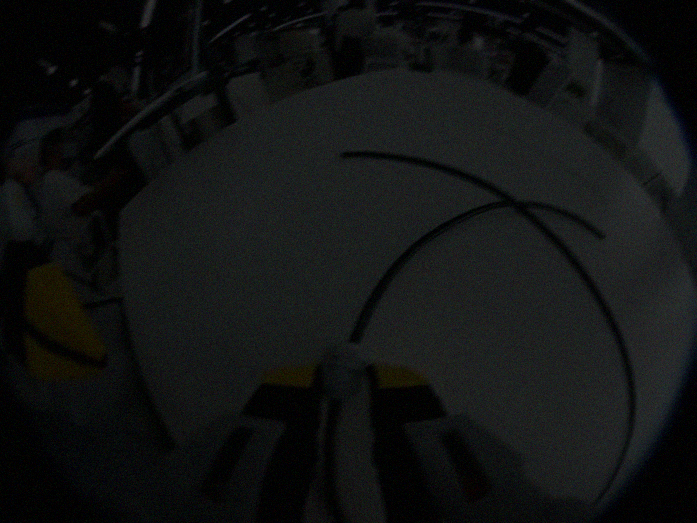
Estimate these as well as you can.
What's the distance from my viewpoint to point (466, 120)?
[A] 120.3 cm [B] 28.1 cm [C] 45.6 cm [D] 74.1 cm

[B]

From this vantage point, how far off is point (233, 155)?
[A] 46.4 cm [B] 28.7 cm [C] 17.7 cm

[B]

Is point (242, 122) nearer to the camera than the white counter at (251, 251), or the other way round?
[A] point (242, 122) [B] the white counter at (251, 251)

[B]

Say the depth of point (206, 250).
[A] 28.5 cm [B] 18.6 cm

[B]

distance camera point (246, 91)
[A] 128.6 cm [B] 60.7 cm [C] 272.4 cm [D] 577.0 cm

[A]

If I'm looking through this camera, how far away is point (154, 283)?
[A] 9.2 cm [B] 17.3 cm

[B]

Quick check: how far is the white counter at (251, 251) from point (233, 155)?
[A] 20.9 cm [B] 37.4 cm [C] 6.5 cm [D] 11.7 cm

[A]

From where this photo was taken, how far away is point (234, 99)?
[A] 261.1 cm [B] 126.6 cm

[B]

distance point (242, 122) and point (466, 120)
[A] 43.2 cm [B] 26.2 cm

[A]

